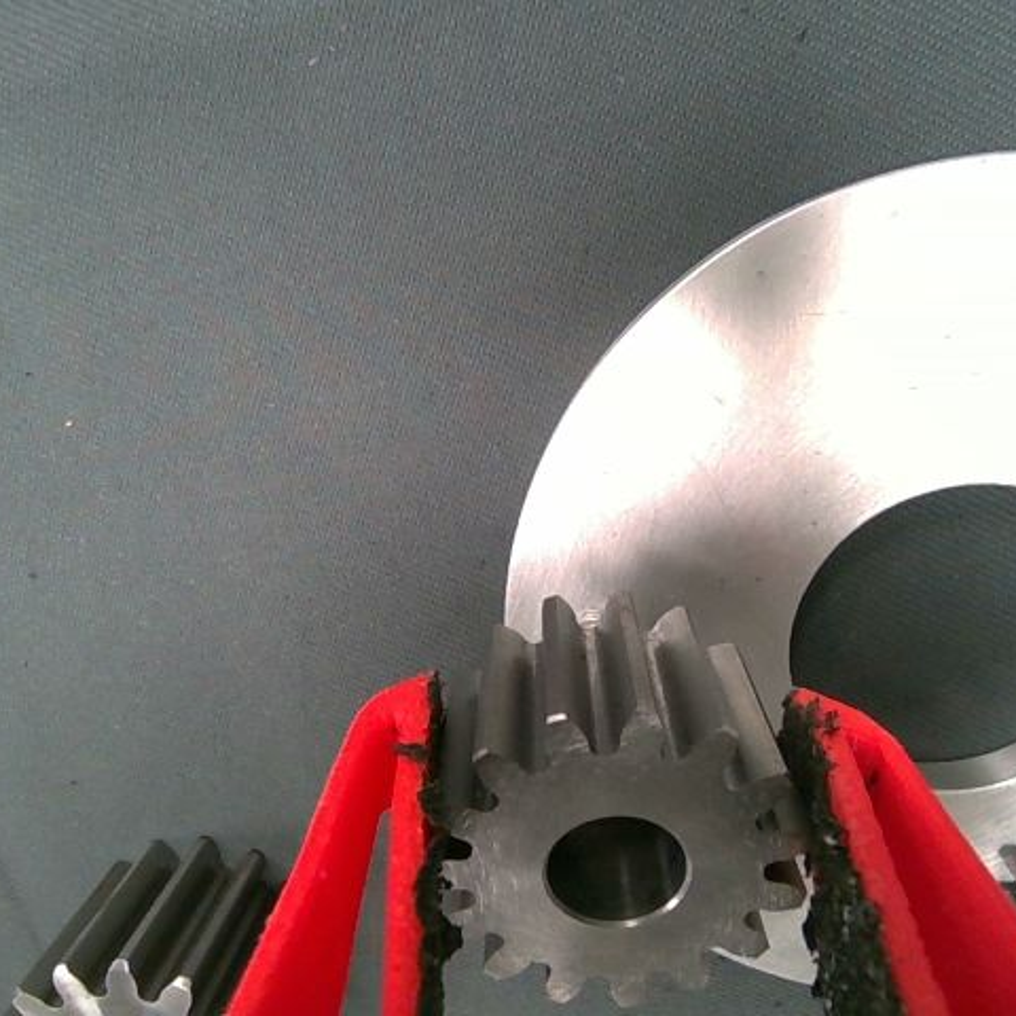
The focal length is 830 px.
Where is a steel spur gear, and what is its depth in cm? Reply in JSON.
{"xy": [619, 792], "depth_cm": 7.9}
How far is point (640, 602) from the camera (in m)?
0.13
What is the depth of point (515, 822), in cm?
8.1
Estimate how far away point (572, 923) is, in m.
0.09
